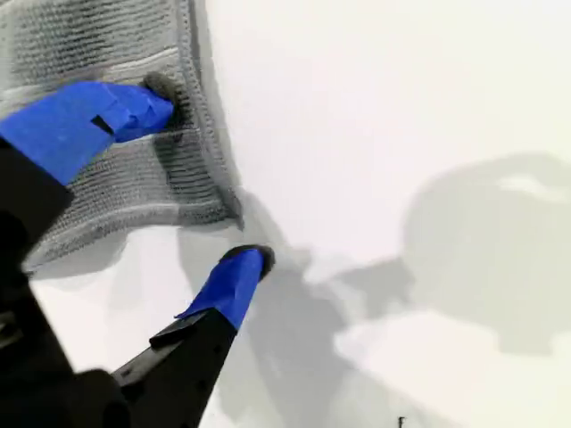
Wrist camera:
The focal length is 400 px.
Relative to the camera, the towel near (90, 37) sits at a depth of 14.3 centimetres.
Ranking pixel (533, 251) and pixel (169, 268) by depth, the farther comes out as pixel (169, 268).
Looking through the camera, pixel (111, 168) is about 15.5 centimetres away.
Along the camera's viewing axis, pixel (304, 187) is 13.7 centimetres out.
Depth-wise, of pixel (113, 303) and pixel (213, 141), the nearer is pixel (213, 141).
